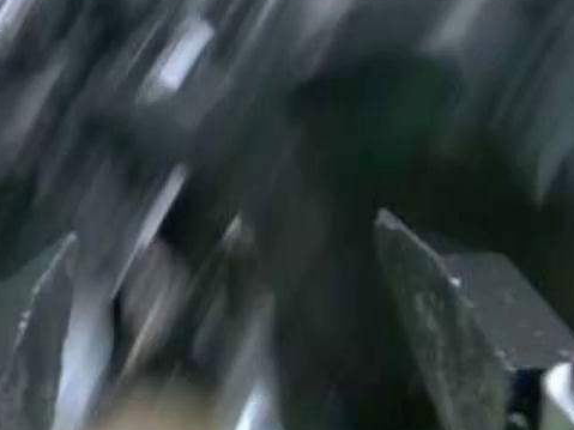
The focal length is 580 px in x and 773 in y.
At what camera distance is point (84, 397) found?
1.697ft

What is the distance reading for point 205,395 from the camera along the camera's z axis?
606mm

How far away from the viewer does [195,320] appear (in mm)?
590

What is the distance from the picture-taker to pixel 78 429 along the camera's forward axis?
0.514m

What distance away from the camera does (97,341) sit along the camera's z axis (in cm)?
53.3

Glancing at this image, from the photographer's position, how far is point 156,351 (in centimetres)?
57.3
